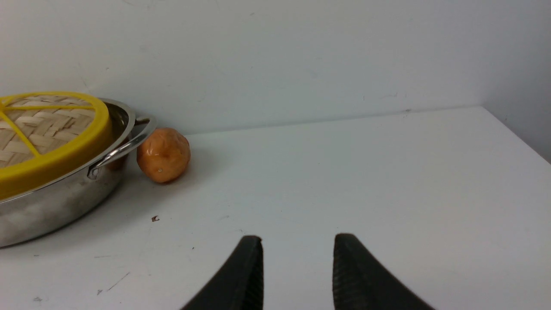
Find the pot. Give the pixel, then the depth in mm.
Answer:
[55,203], 385 mm

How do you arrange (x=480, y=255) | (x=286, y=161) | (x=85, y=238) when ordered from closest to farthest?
(x=480, y=255)
(x=85, y=238)
(x=286, y=161)

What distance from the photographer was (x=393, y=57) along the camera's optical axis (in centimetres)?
53.0

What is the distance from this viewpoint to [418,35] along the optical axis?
51.4 centimetres

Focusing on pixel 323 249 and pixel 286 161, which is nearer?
pixel 323 249

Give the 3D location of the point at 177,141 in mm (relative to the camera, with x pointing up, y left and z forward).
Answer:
(24, 125, 461)

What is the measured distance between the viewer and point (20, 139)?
1.281 feet

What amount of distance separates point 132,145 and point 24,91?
261mm

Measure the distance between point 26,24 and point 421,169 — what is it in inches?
20.93

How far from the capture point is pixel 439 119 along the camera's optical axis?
549 millimetres

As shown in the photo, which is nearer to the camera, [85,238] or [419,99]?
[85,238]

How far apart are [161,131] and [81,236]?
0.469 ft

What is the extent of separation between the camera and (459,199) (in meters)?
0.398

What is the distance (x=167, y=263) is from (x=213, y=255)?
0.141 ft

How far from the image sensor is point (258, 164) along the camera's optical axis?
49.8 cm

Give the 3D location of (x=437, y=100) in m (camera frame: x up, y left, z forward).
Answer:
(0.088, -0.222, 0.566)

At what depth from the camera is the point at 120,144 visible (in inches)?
16.75

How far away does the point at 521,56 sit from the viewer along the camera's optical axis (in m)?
0.528
